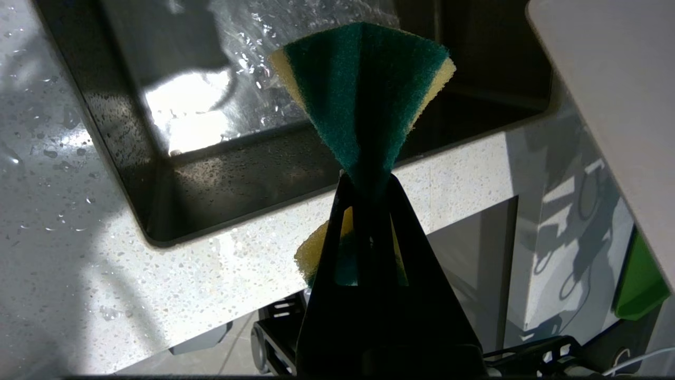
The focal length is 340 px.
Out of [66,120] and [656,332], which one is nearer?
[66,120]

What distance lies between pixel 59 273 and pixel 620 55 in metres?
0.500

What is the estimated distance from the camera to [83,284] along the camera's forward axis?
0.887 ft

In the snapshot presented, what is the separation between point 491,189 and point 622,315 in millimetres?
524

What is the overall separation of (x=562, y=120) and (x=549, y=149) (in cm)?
4.1

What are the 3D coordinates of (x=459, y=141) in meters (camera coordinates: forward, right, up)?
(0.399, 0.141, 0.062)

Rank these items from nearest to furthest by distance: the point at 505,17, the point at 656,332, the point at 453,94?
the point at 505,17
the point at 453,94
the point at 656,332

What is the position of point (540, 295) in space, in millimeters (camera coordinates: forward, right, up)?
(567, 338, -169)

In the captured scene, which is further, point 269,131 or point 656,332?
point 656,332

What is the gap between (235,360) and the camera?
118.3 centimetres

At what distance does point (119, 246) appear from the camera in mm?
273

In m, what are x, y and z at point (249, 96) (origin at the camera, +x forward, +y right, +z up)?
(0.476, -0.124, 0.138)

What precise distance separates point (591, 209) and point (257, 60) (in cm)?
57.5

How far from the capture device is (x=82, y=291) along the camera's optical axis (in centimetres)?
27.2

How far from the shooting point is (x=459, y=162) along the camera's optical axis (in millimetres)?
399

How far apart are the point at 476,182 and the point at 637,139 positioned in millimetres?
158

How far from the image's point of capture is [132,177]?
0.298 metres

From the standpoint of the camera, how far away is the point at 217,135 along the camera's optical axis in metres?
0.469

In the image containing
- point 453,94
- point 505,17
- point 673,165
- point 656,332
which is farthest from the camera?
point 656,332

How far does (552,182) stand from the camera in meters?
0.490

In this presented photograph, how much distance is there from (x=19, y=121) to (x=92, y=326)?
0.170 metres

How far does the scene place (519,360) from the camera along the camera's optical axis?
543 mm

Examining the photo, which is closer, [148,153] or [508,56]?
[148,153]
